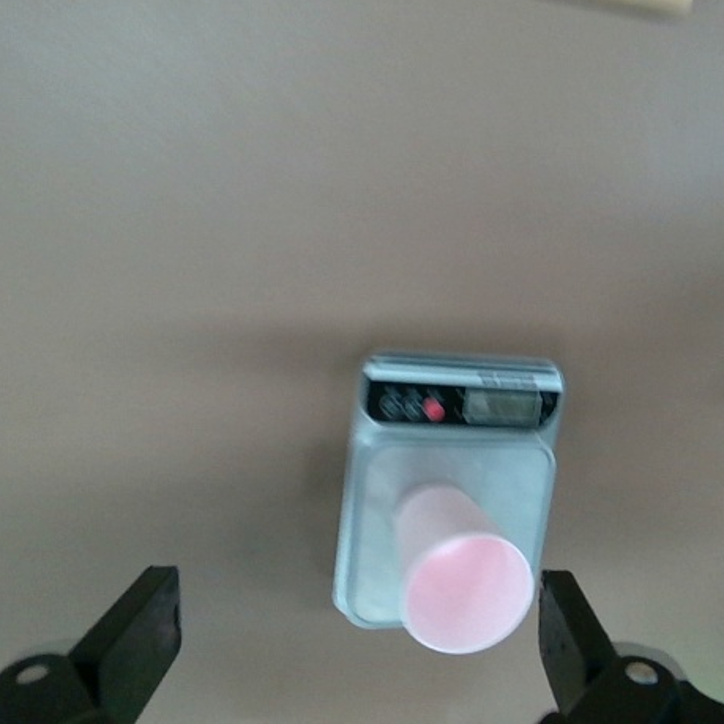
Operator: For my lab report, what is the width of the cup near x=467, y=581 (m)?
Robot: I'd put it at 0.071 metres.
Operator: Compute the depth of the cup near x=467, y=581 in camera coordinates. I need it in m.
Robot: Its depth is about 0.339 metres.
